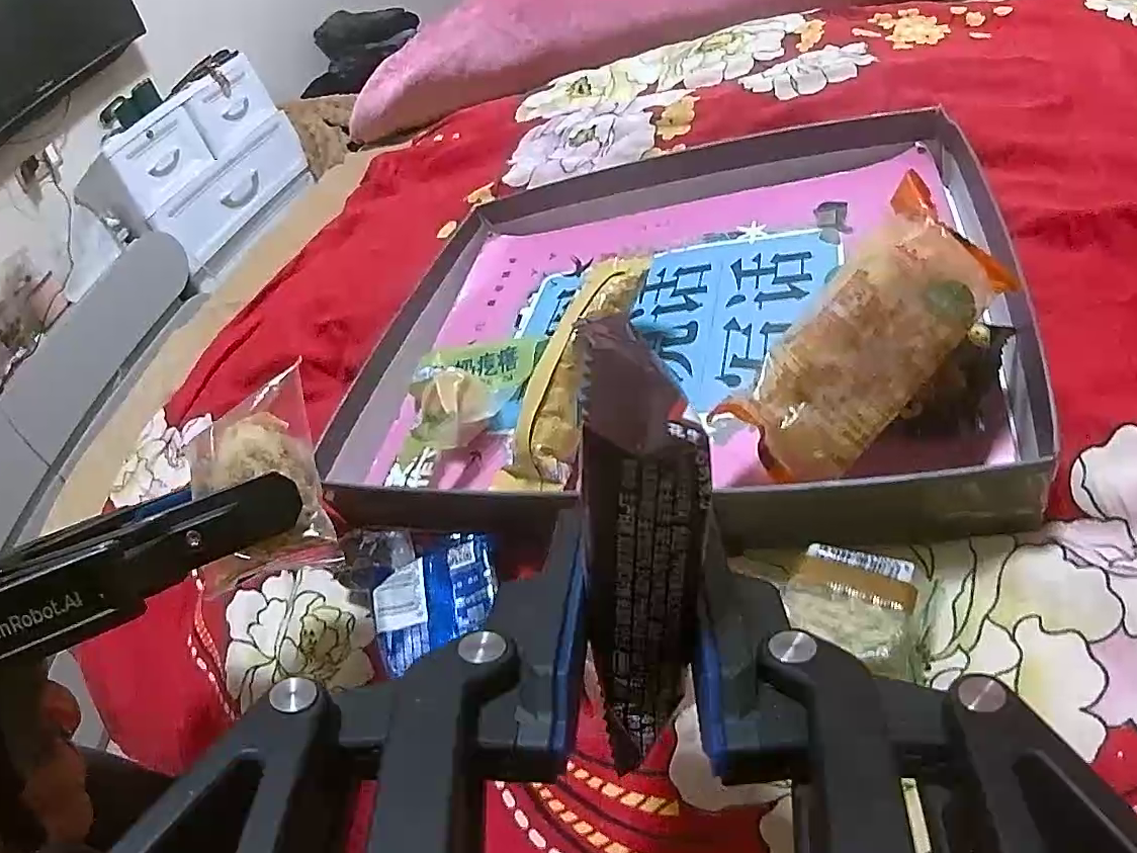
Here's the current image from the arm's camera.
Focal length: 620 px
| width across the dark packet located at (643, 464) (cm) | 1.7 |
